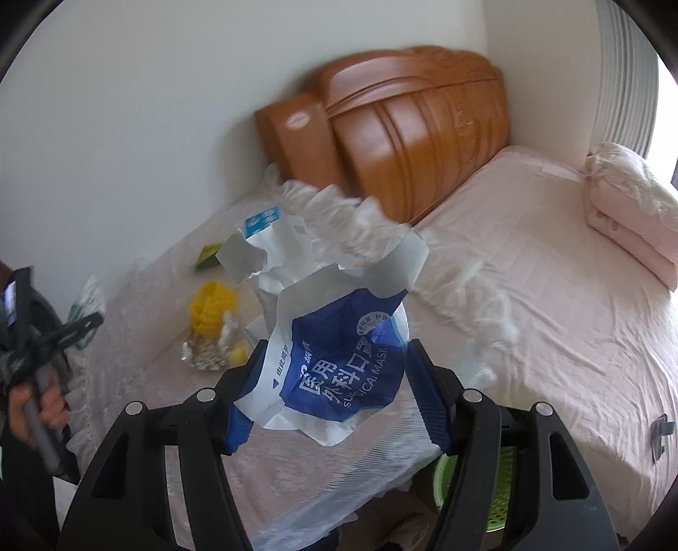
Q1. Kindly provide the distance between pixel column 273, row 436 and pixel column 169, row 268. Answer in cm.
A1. I'd say 42.1 cm.

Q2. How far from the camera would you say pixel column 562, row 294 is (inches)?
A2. 22.5 in.

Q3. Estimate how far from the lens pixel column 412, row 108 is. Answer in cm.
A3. Approximately 64.8 cm.

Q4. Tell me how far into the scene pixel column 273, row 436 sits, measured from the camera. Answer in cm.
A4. I'd estimate 23.5 cm.

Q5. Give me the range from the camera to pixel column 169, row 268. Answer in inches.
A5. 18.7 in from the camera.

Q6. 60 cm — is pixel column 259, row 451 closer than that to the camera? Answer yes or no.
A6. yes

